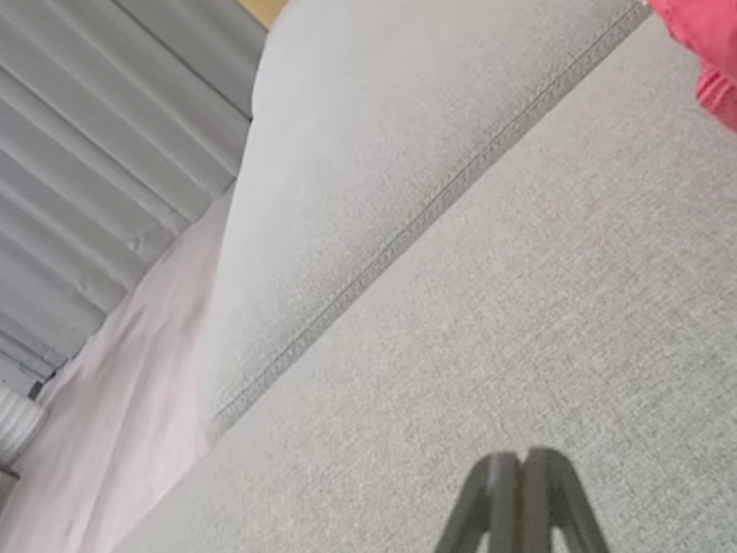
**Question:** Find the distance between pixel x=85, y=322 and the camera.
[A] 152 inches
[B] 107 inches
**Answer:** [A] 152 inches

**Question:** Is it pixel x=634, y=53 or pixel x=168, y=396 that's farther from the camera?
[A] pixel x=168, y=396
[B] pixel x=634, y=53
**Answer:** [A] pixel x=168, y=396

**Question:** Estimate the camera's range to pixel x=633, y=531.
[A] 5 inches
[B] 10 inches
[C] 7 inches
**Answer:** [C] 7 inches

**Question:** Give the depth of pixel x=122, y=413 relative to the camera.
[A] 98 inches
[B] 66 inches
**Answer:** [A] 98 inches

**Question:** Estimate the camera's range to pixel x=556, y=246.
[A] 32 inches
[B] 12 inches
[C] 19 inches
[D] 7 inches
**Answer:** [B] 12 inches

**Question:** How far from the camera would you say pixel x=685, y=10 is?
[A] 4 inches
[B] 2 inches
[C] 8 inches
**Answer:** [C] 8 inches

**Question:** Report the point-to-point distance between pixel x=168, y=396 and pixel x=685, y=10.
[A] 40 inches
[B] 84 inches
[C] 365 inches
[D] 175 inches
**Answer:** [B] 84 inches

**Question:** What is the distance between pixel x=634, y=53 and pixel x=122, y=413, measured point to point?
[A] 19 inches
[B] 42 inches
[C] 91 inches
**Answer:** [C] 91 inches

